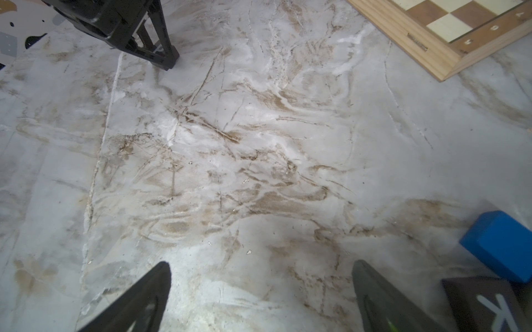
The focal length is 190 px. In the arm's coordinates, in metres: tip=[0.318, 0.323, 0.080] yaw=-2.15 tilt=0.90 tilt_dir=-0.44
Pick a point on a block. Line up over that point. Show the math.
Block: pixel (481, 299)
Going straight down, the gripper lands at: (276, 265)
Offset right in the picture ~ 0.127 m
Offset up in the picture ~ -0.016 m
Picture right, in the arm's axes = (cos(yaw), sin(yaw)) = (cos(-2.15), sin(-2.15)) = (-0.547, -0.837)
Picture up, in the arm's axes = (-sin(yaw), cos(yaw)) = (0.837, -0.547)
Move = offset right * picture right + offset up * picture up = 0.127 * (-0.547, -0.837) + (-0.016) * (0.837, -0.547) = (-0.083, -0.098) m
Target = tip + move = (0.318, 0.323) + (-0.083, -0.098) = (0.235, 0.225) m
Distance to move = sqrt((-0.083)**2 + (-0.098)**2) = 0.128 m
Already lined up (within 0.02 m)? 0.128 >= 0.02, so no
